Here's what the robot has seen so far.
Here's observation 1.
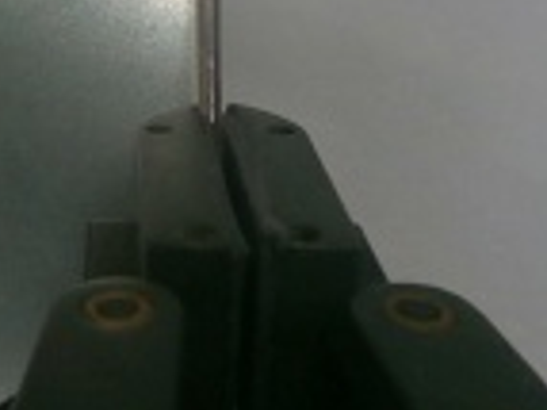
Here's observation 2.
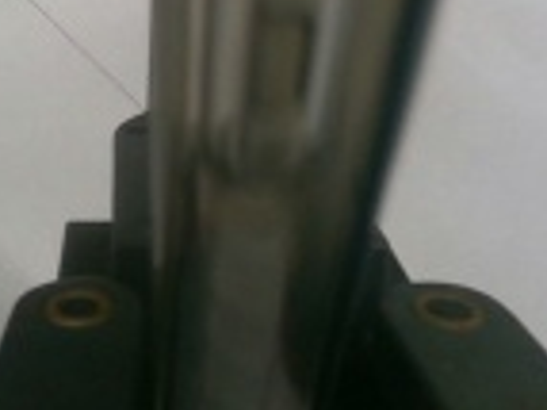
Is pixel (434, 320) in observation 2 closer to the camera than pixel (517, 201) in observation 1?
yes
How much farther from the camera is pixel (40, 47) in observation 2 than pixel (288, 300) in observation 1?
0.179m
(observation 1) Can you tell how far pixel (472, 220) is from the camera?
0.182m
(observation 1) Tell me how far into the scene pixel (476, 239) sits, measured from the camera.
0.181m
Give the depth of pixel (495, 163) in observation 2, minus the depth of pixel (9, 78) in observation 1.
0.134m
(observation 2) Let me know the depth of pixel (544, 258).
0.233m
